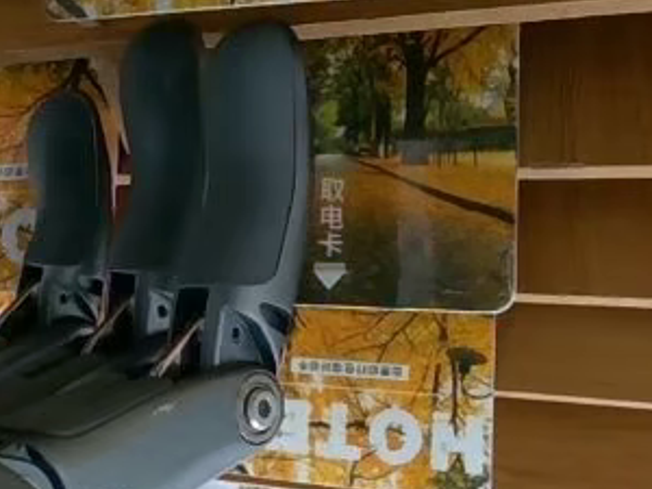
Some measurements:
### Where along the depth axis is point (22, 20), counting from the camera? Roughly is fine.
About 159 mm

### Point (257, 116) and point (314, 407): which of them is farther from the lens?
Point (314, 407)

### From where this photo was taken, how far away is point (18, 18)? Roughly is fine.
About 159 mm

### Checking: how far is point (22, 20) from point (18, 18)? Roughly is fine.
About 1 mm

